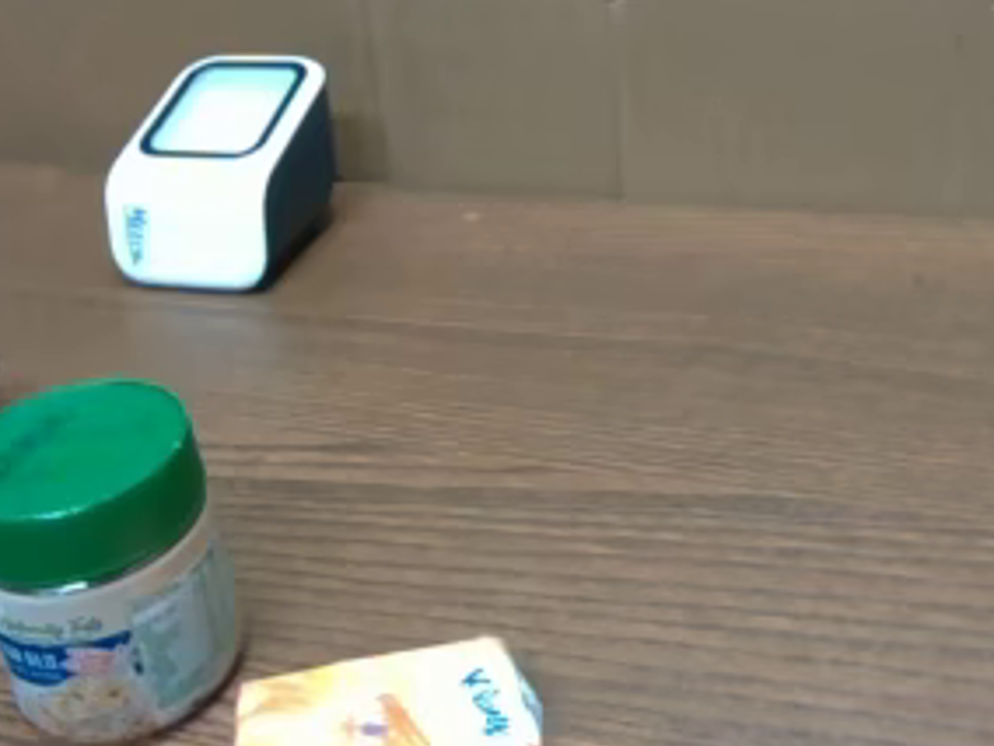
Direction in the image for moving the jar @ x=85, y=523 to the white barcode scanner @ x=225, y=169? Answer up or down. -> Up
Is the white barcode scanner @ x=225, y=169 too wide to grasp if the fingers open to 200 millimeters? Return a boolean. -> False
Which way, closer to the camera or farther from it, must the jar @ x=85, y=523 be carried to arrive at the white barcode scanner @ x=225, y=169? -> Farther
